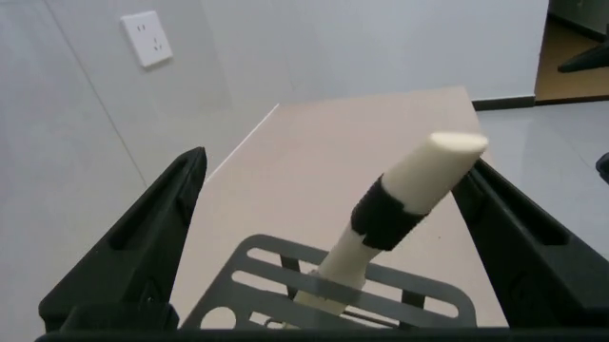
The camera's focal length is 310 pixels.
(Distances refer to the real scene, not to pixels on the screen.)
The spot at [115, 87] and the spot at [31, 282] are 0.31 m apart.
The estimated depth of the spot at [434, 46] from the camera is 1.99 m.
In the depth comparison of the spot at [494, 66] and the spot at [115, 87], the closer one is the spot at [115, 87].
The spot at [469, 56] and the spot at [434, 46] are 0.26 m apart.
